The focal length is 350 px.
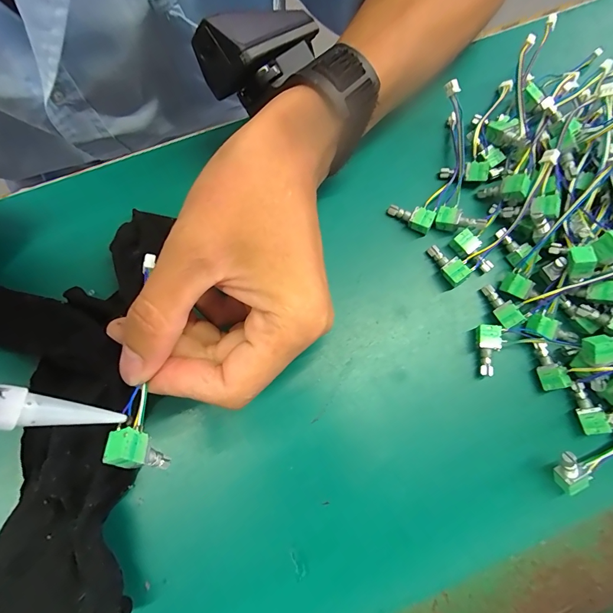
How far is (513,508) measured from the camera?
0.187 meters

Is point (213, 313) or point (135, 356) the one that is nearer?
point (135, 356)

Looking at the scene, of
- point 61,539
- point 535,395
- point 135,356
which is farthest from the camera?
point 535,395

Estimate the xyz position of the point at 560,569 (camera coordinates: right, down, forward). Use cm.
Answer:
(12.9, 13.3, 17.9)

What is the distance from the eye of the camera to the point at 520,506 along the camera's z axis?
18.7 centimetres

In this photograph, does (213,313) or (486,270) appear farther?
(486,270)

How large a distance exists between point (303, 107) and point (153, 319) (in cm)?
11.7

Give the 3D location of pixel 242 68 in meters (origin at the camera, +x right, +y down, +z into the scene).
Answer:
(-0.031, -0.116, 0.173)

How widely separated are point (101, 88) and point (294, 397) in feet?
0.797

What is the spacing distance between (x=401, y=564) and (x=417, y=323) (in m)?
0.125

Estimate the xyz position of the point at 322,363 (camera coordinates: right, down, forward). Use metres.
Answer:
(0.010, 0.033, 0.208)

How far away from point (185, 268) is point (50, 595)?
166mm

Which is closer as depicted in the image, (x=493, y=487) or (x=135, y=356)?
(x=135, y=356)

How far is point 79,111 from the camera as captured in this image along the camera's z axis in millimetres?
249

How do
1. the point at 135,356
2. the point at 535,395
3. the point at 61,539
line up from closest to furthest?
the point at 135,356 < the point at 61,539 < the point at 535,395

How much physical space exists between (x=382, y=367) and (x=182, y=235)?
131 millimetres

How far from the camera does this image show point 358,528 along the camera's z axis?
18.3 centimetres

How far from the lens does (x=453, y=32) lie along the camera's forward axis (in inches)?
8.18

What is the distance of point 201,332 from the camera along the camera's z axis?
0.178 m

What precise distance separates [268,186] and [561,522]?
22.4cm

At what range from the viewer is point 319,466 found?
19.4 centimetres

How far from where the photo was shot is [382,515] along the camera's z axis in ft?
0.605

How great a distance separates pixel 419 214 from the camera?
219mm
